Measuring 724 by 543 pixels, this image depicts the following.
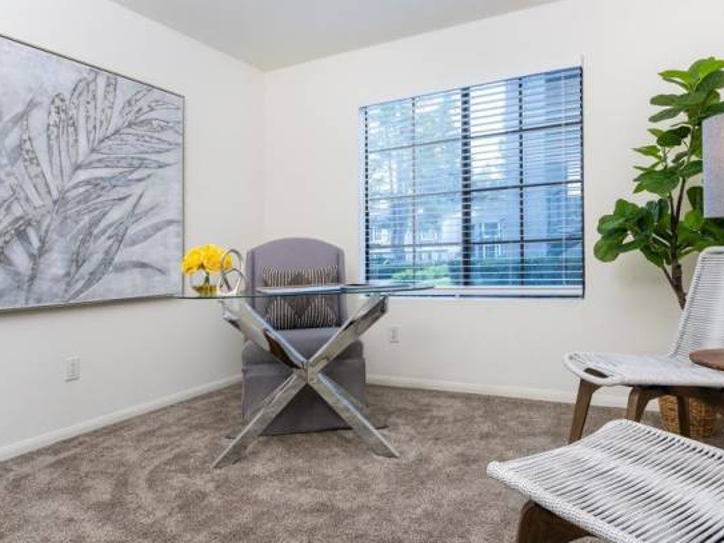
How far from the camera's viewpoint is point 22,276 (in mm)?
2732

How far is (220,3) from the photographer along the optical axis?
332 cm

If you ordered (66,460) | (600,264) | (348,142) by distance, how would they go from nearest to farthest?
(66,460), (600,264), (348,142)

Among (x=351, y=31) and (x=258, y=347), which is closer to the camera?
(x=258, y=347)

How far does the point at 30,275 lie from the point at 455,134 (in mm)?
2701

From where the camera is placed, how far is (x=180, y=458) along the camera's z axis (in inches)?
98.5

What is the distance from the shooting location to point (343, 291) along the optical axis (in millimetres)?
2383

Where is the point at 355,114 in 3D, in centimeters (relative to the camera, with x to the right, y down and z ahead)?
(-4, -117, 408)

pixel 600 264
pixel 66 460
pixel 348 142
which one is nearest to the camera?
pixel 66 460

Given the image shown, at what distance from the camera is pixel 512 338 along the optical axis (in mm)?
3477

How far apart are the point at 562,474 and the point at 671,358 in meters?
1.45

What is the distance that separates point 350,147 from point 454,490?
9.00 ft

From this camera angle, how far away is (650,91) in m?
3.10

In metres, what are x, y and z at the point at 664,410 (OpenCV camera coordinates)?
(1.57, 0.72, 2.74)

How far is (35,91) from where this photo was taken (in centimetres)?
280

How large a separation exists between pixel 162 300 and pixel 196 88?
149 centimetres

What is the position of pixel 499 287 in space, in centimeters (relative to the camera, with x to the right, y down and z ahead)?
(93, 11, 363)

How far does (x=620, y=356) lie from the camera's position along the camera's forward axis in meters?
2.17

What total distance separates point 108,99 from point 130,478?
2105 mm

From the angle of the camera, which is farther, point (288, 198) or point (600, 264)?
point (288, 198)

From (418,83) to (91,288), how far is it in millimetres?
2497

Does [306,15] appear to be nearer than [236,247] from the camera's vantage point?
Yes

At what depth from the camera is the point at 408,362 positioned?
12.7 ft
